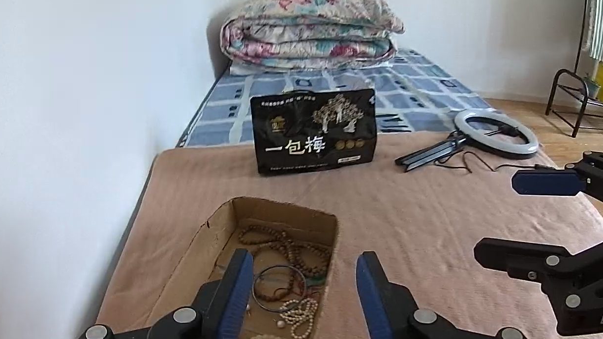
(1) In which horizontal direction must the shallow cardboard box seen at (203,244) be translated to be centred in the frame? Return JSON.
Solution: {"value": "right"}
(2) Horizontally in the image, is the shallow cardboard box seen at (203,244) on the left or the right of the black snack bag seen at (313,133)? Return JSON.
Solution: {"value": "left"}
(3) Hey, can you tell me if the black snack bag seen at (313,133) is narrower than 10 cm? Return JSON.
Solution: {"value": false}
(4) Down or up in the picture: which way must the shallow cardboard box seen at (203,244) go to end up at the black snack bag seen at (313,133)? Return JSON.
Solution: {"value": "up"}
